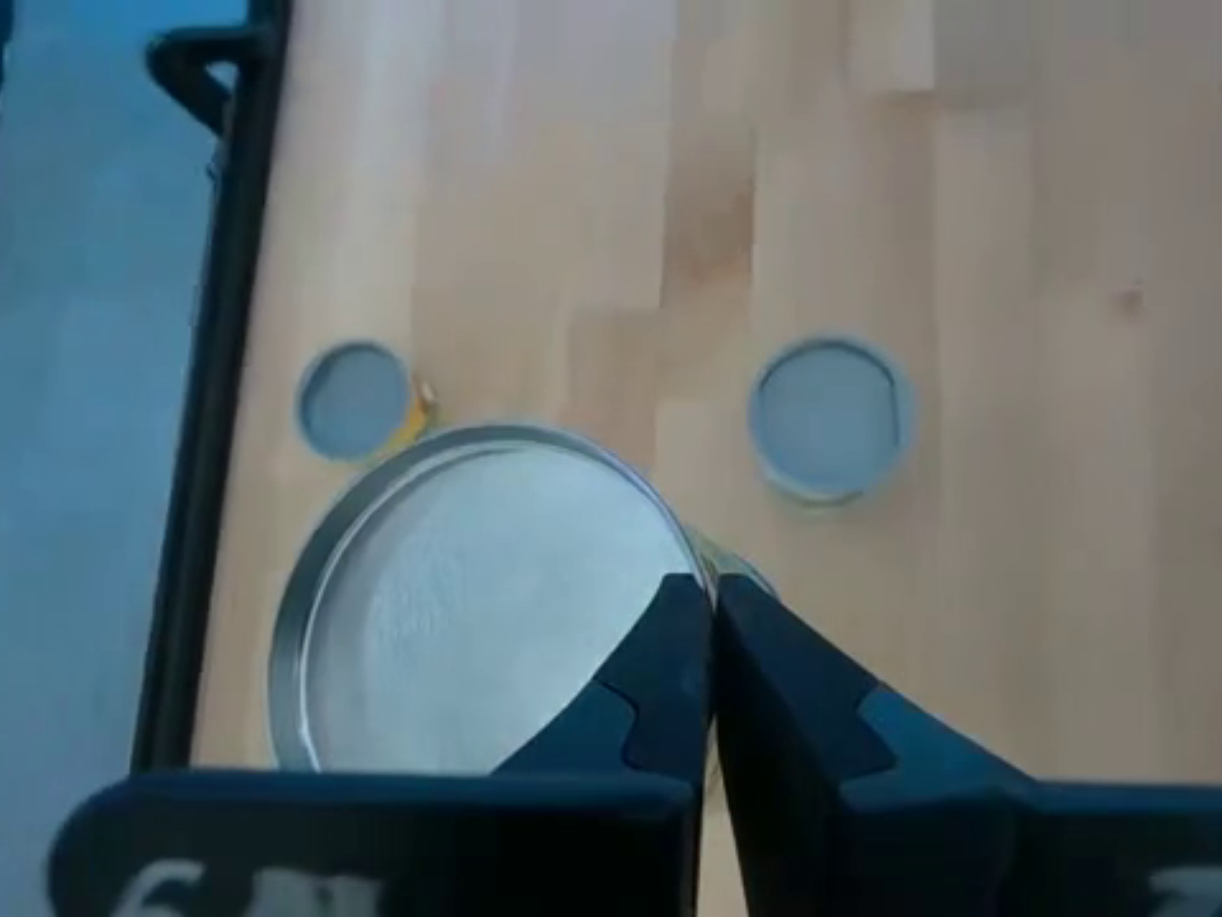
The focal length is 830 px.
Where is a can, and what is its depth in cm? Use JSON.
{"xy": [367, 403], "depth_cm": 42.6}
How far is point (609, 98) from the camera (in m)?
0.470
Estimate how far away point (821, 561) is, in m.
0.402
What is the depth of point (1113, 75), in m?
0.422
